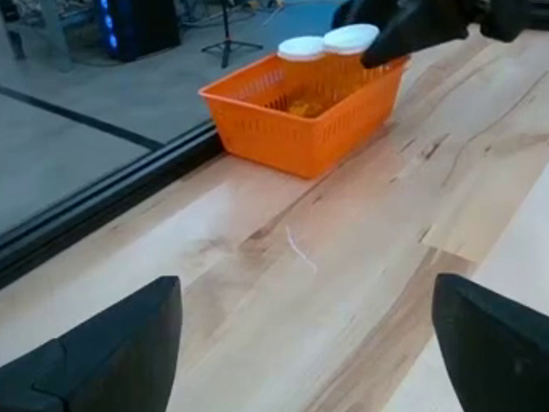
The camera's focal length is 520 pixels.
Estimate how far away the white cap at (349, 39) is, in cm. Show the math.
Real size ≈ 4.0 cm
Edges: (324, 39), (373, 39)
Apparent size = 373 − 324 = 49 px
Depth = focal length × real size / apparent size = 520 × 4.0 / 49 = 42.4 cm
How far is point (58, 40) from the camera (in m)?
3.110
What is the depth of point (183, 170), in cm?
41.2
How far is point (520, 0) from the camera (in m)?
0.348
